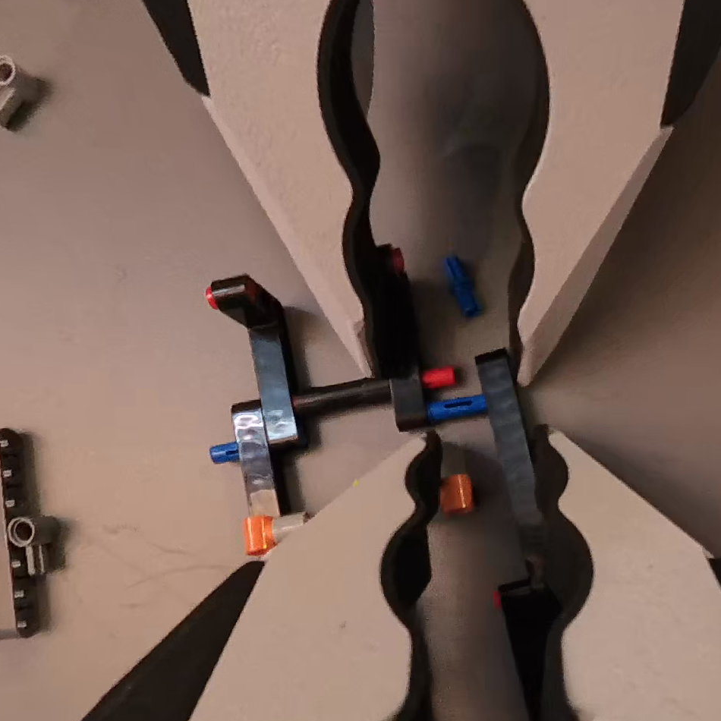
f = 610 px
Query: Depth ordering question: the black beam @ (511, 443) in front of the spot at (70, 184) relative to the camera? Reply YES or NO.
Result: YES
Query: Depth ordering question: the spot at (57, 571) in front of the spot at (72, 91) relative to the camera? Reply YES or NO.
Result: YES
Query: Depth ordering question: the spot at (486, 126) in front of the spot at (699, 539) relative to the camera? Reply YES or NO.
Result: NO
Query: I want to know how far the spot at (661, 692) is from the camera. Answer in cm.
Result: 5.9 centimetres
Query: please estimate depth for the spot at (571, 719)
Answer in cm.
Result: 5.9 centimetres
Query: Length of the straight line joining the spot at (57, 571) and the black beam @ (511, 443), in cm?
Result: 12.7 centimetres
